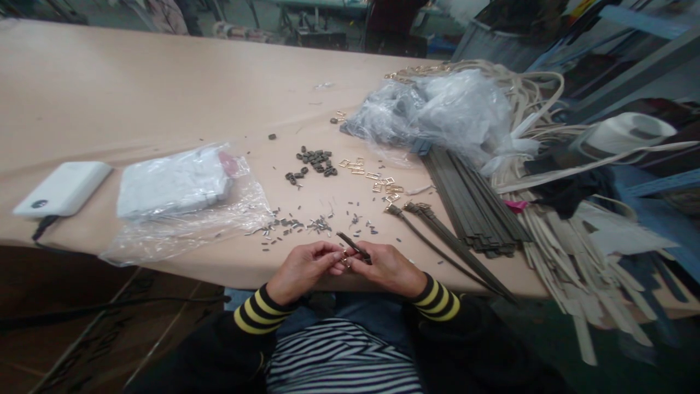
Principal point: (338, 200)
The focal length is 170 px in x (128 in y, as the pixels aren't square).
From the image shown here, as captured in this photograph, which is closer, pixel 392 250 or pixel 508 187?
pixel 392 250

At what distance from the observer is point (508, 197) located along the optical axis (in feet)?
1.12

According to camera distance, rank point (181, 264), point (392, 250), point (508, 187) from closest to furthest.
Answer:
point (392, 250) < point (181, 264) < point (508, 187)

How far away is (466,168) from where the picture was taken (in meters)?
0.39

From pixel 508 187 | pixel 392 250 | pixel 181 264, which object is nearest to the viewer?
pixel 392 250

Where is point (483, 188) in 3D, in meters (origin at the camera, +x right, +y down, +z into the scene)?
(0.297, -0.032, 0.355)

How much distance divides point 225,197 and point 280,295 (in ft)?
0.87

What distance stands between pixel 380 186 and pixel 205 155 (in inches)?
14.42

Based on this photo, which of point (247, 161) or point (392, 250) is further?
point (247, 161)

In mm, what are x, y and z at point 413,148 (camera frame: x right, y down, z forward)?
(182, -164, 422)

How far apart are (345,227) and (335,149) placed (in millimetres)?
262

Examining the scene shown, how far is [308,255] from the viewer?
0.24 metres

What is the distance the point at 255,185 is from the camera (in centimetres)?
36.2

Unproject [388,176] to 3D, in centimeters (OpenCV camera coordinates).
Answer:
(11.6, -7.3, 40.4)

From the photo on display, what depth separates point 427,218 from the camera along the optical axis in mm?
333

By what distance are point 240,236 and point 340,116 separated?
1.667ft

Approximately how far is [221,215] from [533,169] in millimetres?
589

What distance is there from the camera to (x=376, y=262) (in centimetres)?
22.6

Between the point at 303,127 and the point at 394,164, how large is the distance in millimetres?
287

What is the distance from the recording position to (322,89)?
61.2 centimetres

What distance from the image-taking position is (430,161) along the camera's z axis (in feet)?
1.37

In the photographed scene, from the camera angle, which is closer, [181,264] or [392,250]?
[392,250]

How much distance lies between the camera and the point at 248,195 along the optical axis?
347mm
